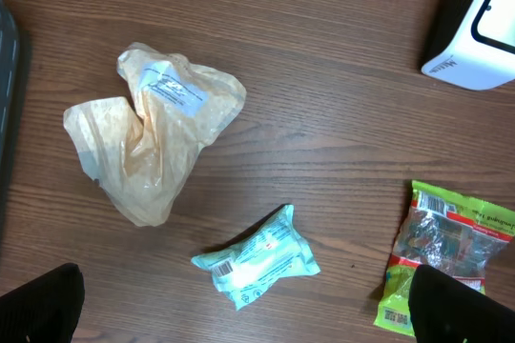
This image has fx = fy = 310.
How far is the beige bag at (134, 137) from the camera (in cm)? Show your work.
Real size ~ 15.9 cm
Edges: (101, 186), (187, 60)
Size in pixels = sqrt((187 - 101)**2 + (186 - 60)**2) = 153 px
Distance from the camera = focal length * real size / size in pixels = 310 * 15.9 / 153 = 32.2 cm
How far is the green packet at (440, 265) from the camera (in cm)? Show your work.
Real size ~ 11.9 cm
Edges: (392, 251), (484, 279)
Size in pixels = sqrt((484 - 392)**2 + (279 - 251)**2) = 96 px
Distance from the camera = focal length * real size / size in pixels = 310 * 11.9 / 96 = 38.4 cm
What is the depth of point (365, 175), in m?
0.383
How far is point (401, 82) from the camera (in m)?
0.378
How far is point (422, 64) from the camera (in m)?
0.367
